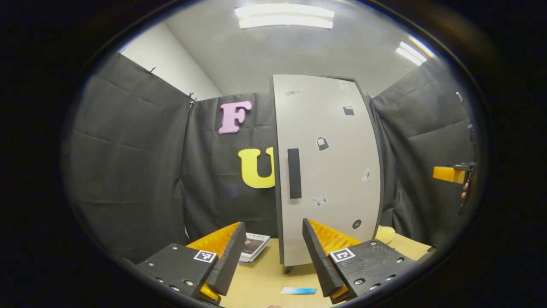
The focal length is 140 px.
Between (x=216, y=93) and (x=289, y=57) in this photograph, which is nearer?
(x=289, y=57)

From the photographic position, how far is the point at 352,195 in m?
0.38

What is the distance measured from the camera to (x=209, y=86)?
2053mm

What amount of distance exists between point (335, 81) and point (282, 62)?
6.323 feet

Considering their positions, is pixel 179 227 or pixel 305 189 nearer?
pixel 305 189

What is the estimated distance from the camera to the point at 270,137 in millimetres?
1036

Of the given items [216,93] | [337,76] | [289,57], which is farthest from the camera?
[216,93]

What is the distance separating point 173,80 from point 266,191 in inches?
69.99

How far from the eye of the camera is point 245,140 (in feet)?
3.45

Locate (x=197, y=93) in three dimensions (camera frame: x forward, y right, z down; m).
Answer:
(1.687, -1.155, -1.091)

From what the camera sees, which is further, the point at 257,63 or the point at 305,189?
the point at 257,63

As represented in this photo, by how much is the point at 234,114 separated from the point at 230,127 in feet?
0.49

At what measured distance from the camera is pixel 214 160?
1.02 m

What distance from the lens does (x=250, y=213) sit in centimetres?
92.7

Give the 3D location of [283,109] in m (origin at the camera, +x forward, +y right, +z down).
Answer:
(0.460, 0.039, -0.185)

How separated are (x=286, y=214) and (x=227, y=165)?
729 millimetres

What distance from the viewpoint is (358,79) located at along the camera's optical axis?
1876 millimetres

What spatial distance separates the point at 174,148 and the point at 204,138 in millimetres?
279

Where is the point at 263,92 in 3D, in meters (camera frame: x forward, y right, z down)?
(1.167, -0.082, -0.680)

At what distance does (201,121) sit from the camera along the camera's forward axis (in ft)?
3.59

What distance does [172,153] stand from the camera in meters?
0.87

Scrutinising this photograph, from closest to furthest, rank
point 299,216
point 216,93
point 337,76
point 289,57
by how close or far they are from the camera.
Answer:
1. point 299,216
2. point 337,76
3. point 289,57
4. point 216,93

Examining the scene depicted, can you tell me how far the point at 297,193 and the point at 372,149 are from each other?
324 millimetres
